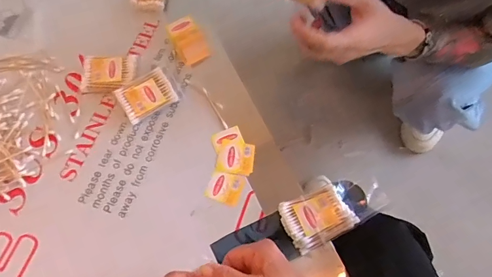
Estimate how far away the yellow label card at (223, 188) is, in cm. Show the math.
Endpoints: (208, 182), (241, 194)
Physical size ≈ 4.5 cm
Apparent size = √((241 - 208)² + (194 - 182)²) = 35 px
Focal length ≈ 390 px
Depth = focal length × physical size / apparent size = 390 × 4.5 / 35 = 50.1 cm
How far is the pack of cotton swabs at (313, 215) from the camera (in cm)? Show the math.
Endpoints: (288, 235), (345, 203)
Physical size ≈ 8.0 cm
Apparent size = √((345 - 288)² + (235 - 203)²) = 65 px
Depth = focal length × physical size / apparent size = 390 × 8.0 / 65 = 48.0 cm
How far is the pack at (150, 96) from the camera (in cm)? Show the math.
Endpoints: (122, 109), (171, 82)
Physical size ≈ 7.9 cm
Apparent size = √((171 - 122)² + (109 - 82)²) = 56 px
Depth = focal length × physical size / apparent size = 390 × 7.9 / 56 = 55.0 cm
